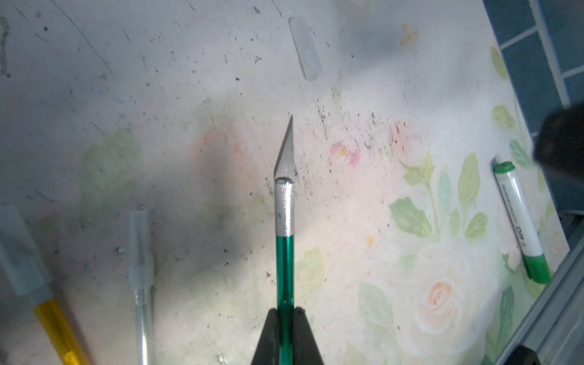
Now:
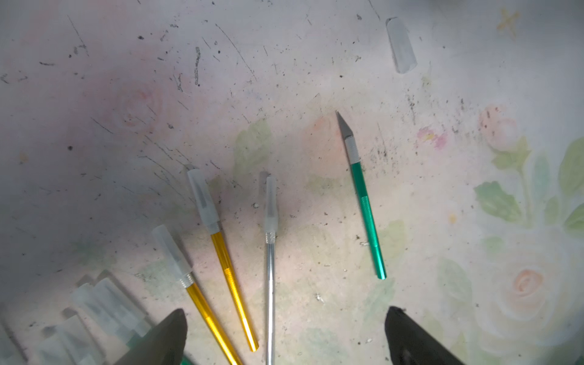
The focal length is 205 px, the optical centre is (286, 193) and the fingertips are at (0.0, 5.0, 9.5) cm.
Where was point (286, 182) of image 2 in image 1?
[166, 214]
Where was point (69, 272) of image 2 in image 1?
out of view
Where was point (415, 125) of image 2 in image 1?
[327, 140]
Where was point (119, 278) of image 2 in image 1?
out of view
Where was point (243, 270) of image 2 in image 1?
[104, 346]
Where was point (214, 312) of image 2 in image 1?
out of view
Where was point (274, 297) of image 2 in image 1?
out of view
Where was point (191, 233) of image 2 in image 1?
[4, 305]
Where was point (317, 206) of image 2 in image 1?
[213, 242]
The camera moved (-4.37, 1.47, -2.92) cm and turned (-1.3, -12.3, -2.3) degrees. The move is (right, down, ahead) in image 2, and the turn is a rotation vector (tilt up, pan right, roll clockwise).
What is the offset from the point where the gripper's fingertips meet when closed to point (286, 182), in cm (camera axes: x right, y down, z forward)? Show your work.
Same point in image 1: (166, 214)
Lens distortion: small
With the camera's turn undone = (166, 214) rotated by (1.3, 12.3, 2.3) degrees = (219, 204)
Shift in x = 219 - 286 = -67 px
Pixels from centre = 219 - 286 = -67 px
Depth = (focal length * move right - pixels from centre * move ahead) / shift = (205 * (-4.37) - (-67) * (-2.92)) / (-67) = (-895.85 - 195.64) / (-67) = -1091.49 / (-67) = 16.3 cm
Right of the camera = (x - centre x) * depth / focal length = (286 - 286) * 16.3 / 205 = 0.0 cm
Down from the camera = (y - centre y) * depth / focal length = (182 - 193) * 16.3 / 205 = -0.9 cm
From the fingertips = (right, down, depth) - fingertips = (0.0, -0.9, 16.3) - (0.0, 5.0, 9.5) = (0.0, -5.9, 6.8) cm
Would the fingertips close on that exact spot? no
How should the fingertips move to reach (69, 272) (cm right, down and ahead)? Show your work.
Same point in image 1: out of view, so can't triangulate
Depth by eye: about 14.9 cm
Right of the camera: about -15.8 cm
Down from the camera: about 5.4 cm
From the fingertips = (right, down, depth) - fingertips = (-15.8, 5.4, 14.9) - (0.0, 5.0, 9.5) = (-15.8, 0.4, 5.4) cm
Would the fingertips close on that exact spot? no
